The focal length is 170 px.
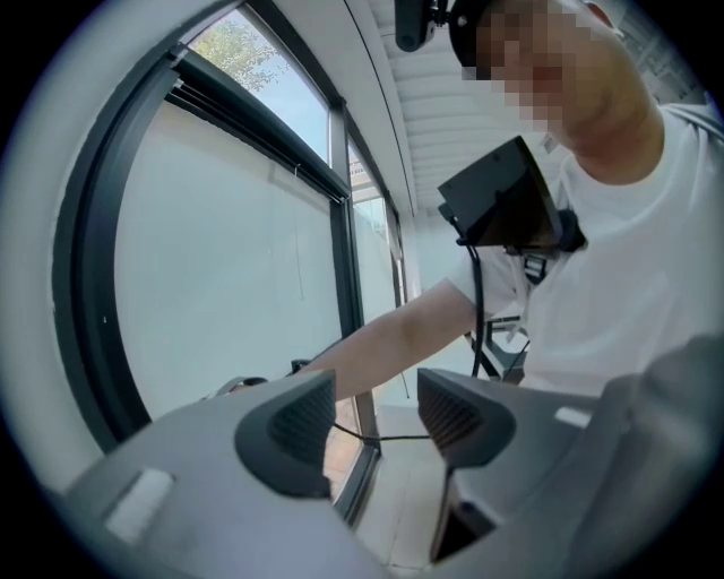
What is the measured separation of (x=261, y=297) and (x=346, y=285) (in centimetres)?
38.8

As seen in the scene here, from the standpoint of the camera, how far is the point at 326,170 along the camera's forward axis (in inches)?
23.04

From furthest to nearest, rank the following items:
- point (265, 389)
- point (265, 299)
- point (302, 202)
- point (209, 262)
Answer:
point (302, 202)
point (265, 299)
point (209, 262)
point (265, 389)

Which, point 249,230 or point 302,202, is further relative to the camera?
point 302,202

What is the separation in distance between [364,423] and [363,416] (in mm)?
48

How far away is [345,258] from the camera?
753 mm

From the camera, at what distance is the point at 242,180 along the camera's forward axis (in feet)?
1.18

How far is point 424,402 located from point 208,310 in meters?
0.42

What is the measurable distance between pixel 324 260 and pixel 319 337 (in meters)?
0.32

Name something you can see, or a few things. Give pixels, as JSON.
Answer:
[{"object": "thin cable", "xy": [380, 439]}]

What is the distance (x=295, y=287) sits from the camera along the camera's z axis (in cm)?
54.2

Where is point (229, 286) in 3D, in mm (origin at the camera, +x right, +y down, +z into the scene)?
(-321, 1, 340)

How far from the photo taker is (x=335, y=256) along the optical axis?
0.76 metres

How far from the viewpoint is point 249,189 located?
38.3 centimetres

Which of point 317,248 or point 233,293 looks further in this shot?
point 317,248

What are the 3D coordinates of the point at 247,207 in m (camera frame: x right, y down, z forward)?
(-0.318, -0.213, 0.382)

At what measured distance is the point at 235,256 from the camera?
14.04 inches

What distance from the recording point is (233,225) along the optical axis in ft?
1.14
